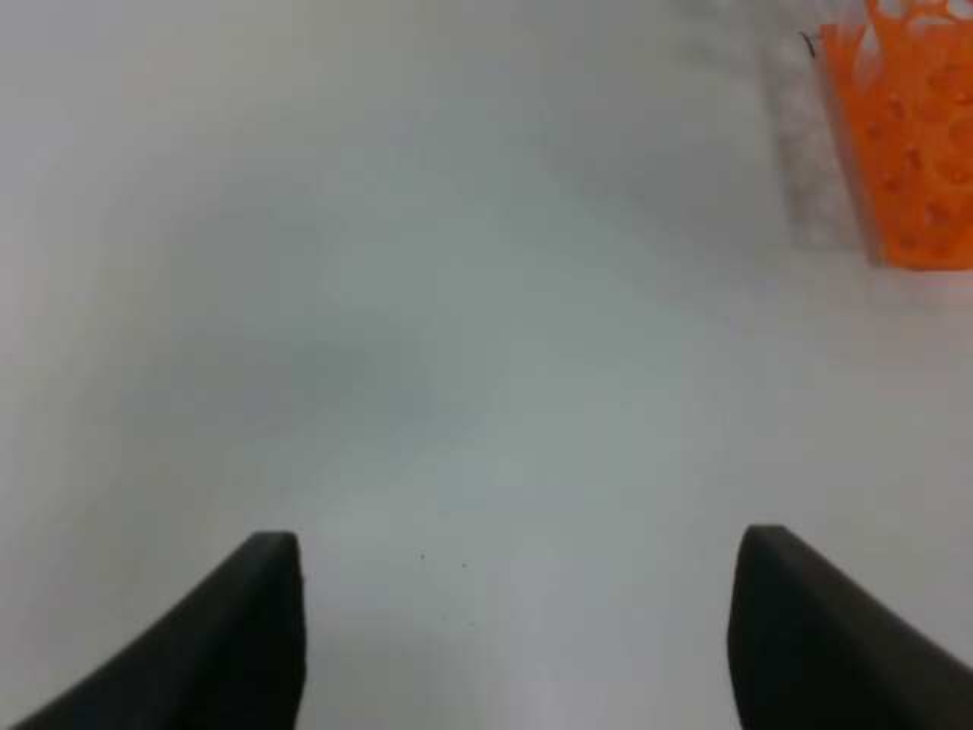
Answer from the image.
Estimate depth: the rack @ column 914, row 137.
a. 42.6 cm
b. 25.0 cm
a.

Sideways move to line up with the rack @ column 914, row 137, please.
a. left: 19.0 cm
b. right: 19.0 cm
b.

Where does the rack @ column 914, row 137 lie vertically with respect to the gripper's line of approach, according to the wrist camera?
up: 0.7 cm

